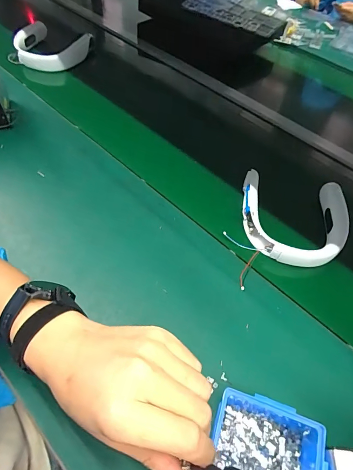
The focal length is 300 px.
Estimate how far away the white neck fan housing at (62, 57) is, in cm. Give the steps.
Opposite edges: (13, 39), (86, 57)
Actual span ≈ 22.3 cm
Apparent span = √((86 − 13)² + (57 − 39)²) = 75 px
Depth = focal length × actual span / apparent span = 300 × 22.3 / 75 = 89.2 cm
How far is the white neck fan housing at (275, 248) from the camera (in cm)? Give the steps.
Opposite edges: (242, 218), (349, 218)
Actual span ≈ 20.5 cm
Apparent span = 349 − 242 = 107 px
Depth = focal length × actual span / apparent span = 300 × 20.5 / 107 = 57.5 cm
